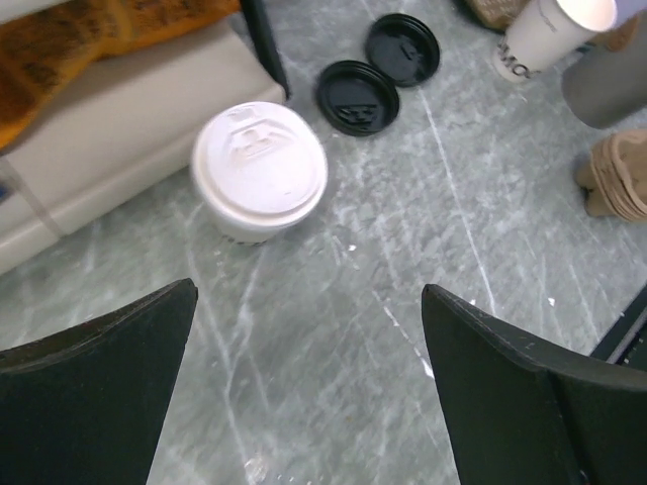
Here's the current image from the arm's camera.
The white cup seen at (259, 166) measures 8.7 centimeters across.
